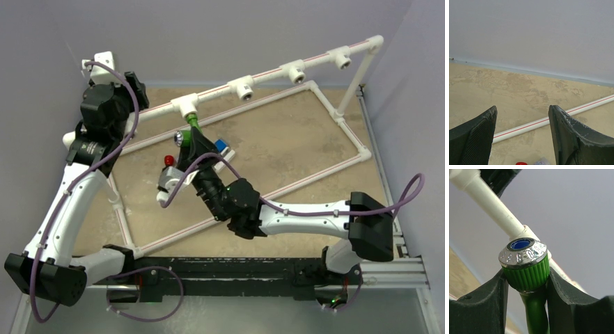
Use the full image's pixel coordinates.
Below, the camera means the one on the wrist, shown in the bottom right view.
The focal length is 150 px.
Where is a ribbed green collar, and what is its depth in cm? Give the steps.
Location: (527, 274)
Opposite edges: (507, 281), (549, 269)
Span in the image = sqrt((549 - 507)**2 + (281 - 269)**2) = 44 px
Actual span ~ 3.3 cm
Distance = focal length * actual span / span in the image = 150 * 3.3 / 44 = 11.2 cm
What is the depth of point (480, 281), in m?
0.719
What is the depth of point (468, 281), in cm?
65.5
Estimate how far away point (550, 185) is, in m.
0.603
